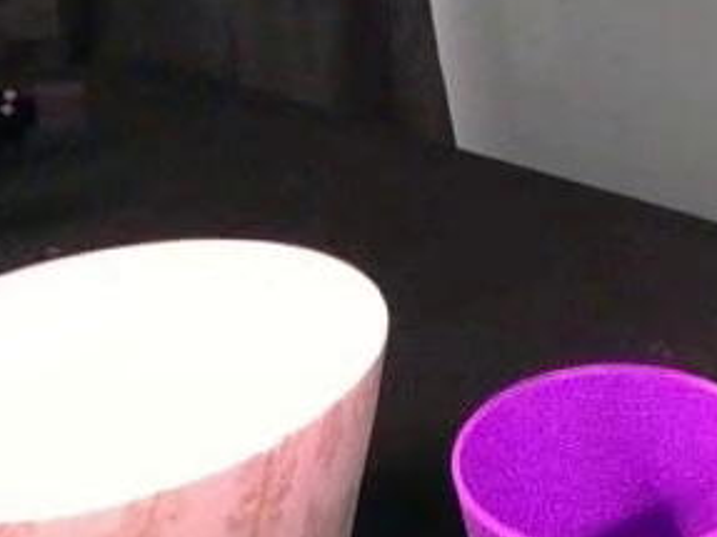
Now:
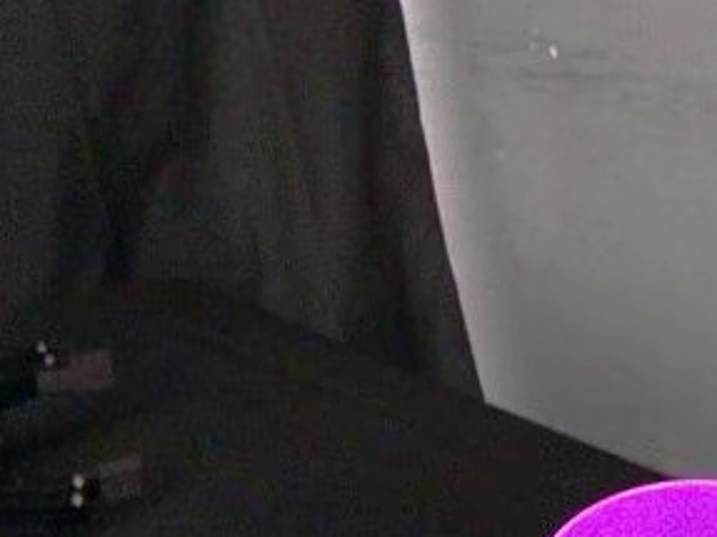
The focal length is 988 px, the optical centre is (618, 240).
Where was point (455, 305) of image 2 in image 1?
[443, 116]
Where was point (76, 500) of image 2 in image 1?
[5, 109]
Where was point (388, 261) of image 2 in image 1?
[374, 64]
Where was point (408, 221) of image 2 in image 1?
[397, 17]
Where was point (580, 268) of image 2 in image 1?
[578, 82]
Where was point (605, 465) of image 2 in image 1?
[604, 194]
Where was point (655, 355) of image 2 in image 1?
[653, 176]
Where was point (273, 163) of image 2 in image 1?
out of view
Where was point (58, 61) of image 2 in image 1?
out of view
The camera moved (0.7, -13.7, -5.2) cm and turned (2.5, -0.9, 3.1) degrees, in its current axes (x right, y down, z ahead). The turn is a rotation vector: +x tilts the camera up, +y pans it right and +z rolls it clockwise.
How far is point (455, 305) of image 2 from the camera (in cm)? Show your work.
In image 1: (443, 116)
Lens distortion: small
Corrected for the turn = (443, 116) rotated by (-2.5, 0.9, -3.1) degrees = (454, 169)
Parallax in y = 169 - 305 = -136 px
Pixels from centre = 169 - 240 = -71 px
Depth = (focal length × move down - pixels from centre × move ahead) / parallax = (988 × (-13.7) - (-71) × (-5.2)) / (-136) = (-13535.6 - 369.2) / (-136) = -13904.8 / (-136) = 102.2 cm
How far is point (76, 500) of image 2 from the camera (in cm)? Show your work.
In image 1: (5, 109)
Lens distortion: too large to triangulate
Depth ≈ 42.7 cm
